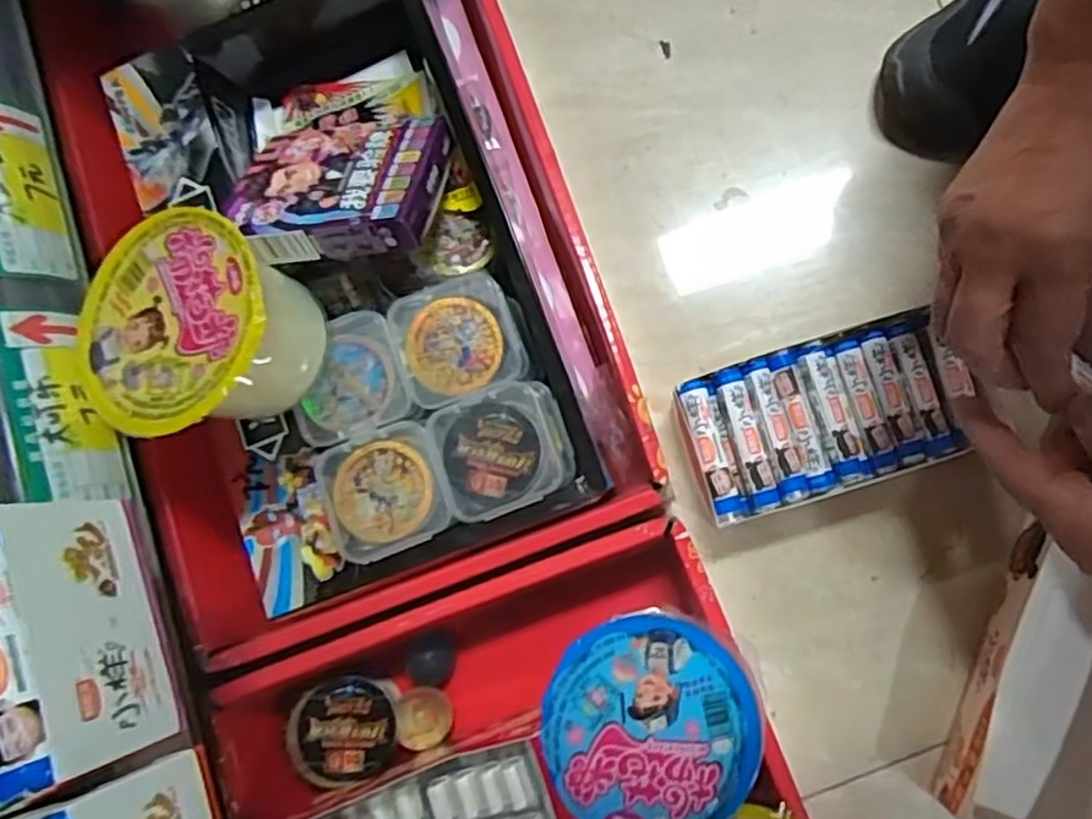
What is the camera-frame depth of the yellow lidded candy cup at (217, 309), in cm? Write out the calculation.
Edges: (78, 323), (326, 323)
Physical size across the line of sight ≈ 10.9 cm
Size in pixels = 326 - 78 = 248 px
Focal length ≈ 760 px
Distance = focal length · physical size / size in pixels = 760 · 10.9 / 248 = 33.4 cm
